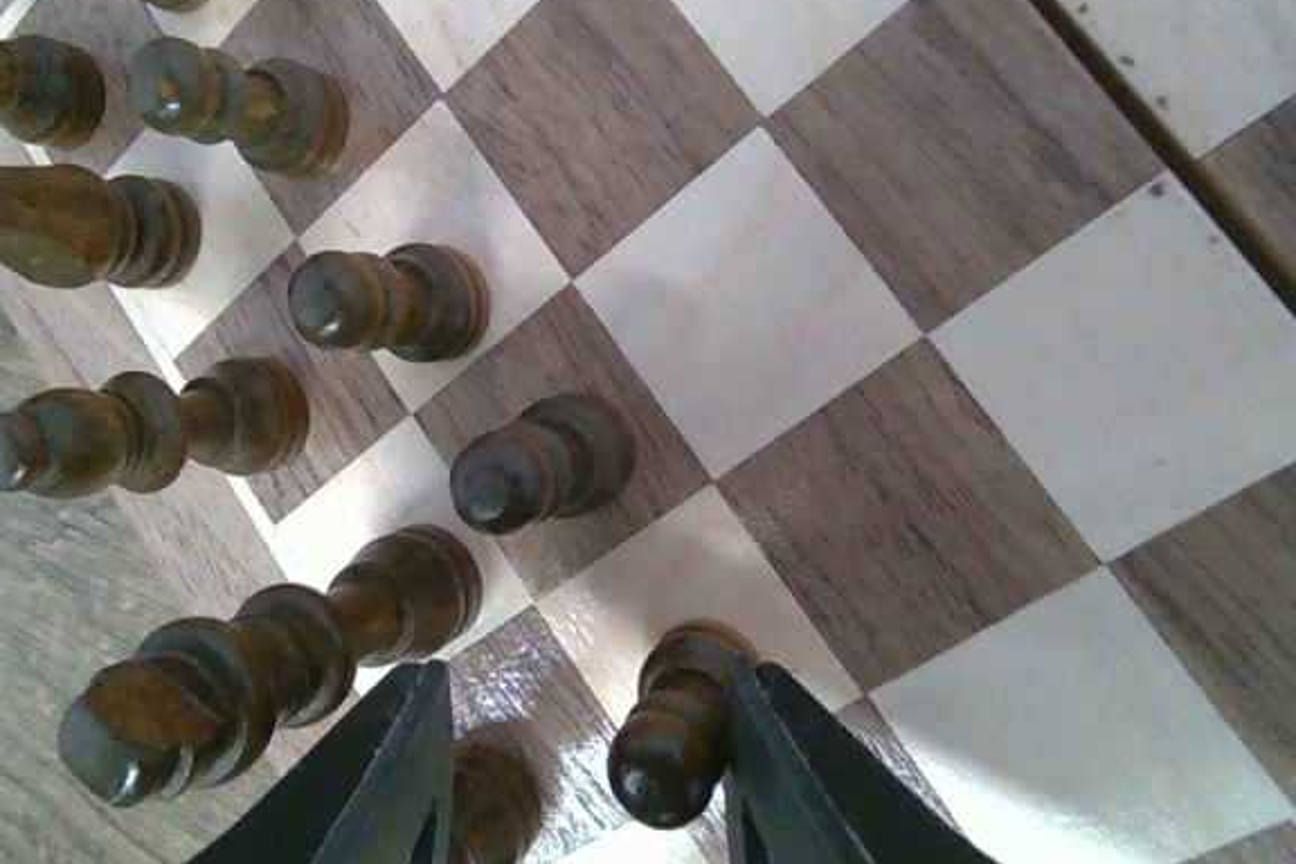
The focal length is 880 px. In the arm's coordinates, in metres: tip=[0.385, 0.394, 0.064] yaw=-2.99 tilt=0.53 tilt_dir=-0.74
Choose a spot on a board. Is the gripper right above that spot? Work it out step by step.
Board: pixel (788, 190)
Spot straight below the gripper: (635, 661)
Gap right in the image ≈ 0.019 m
Gap up in the image ≈ 0.059 m
Image right, in the arm's axes = (cos(yaw), sin(yaw)) = (cos(-2.99), sin(-2.99)) = (-0.989, -0.151)
Image up, in the arm's axes = (-sin(yaw), cos(yaw)) = (0.151, -0.989)
Move = gap right × image right + gap up × image up = 0.019 × (-0.989, -0.151) + 0.059 × (0.151, -0.989) = (-0.010, -0.061) m
Goal = tip + move = (0.385, 0.394) + (-0.010, -0.061) = (0.375, 0.333) m
Length of the move = √((-0.010)² + (-0.061)²) = 0.062 m
Lined up (within 0.02 m)? 0.062 ≥ 0.02, so no
